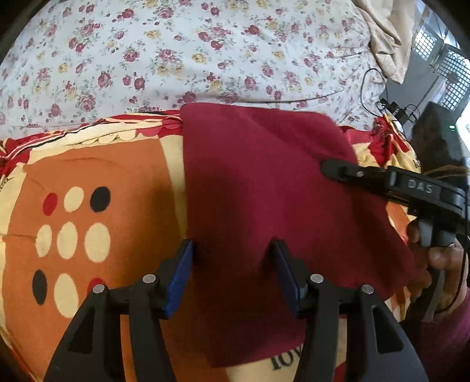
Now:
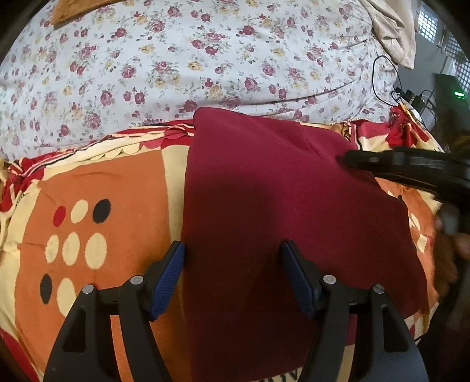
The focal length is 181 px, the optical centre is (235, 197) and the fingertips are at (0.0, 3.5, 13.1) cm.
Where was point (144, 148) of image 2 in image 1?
[141, 136]
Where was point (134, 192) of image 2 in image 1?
[134, 180]
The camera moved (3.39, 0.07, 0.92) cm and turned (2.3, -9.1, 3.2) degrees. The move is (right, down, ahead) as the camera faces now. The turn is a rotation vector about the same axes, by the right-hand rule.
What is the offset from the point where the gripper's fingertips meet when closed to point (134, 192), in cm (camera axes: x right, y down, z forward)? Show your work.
Same point in image 1: (134, 180)
Lens distortion: large, but it has little effect on this depth
With the camera's turn undone = (134, 180) rotated by (-2.3, 9.1, -3.2) degrees = (169, 193)
Parallax in x = 169 - 134 = 35 px
Pixels from centre = 169 - 235 = -66 px
Depth = (focal length * move right - pixels from centre * move ahead) / parallax = (181 * 3.39 - (-66) * 0.92) / 35 = (613.59 - (-60.72)) / 35 = 674.31 / 35 = 19.3 cm
Right of the camera ~ -12.2 cm
Down from the camera ~ -0.6 cm
Offset = (right, down, depth) - fingertips = (-12.2, -0.6, 19.3) - (0.0, 3.5, 13.1) = (-12.2, -4.1, 6.2) cm
Is that point where the fingertips would close? no
